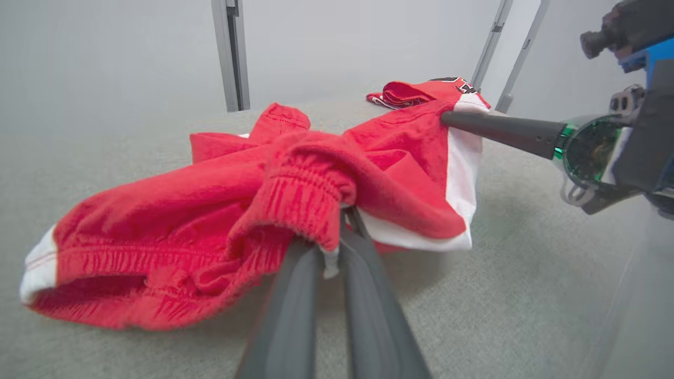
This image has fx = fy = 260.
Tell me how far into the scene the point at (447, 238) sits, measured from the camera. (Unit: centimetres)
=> It's 14.5 cm away.
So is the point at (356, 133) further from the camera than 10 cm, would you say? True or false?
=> true
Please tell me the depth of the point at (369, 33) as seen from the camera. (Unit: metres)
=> Close to 0.759 m.
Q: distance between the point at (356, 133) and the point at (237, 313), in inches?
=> I get 7.0 in.
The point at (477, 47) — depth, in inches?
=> Approximately 40.3 in.
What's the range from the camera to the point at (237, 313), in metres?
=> Estimated at 0.154 m.
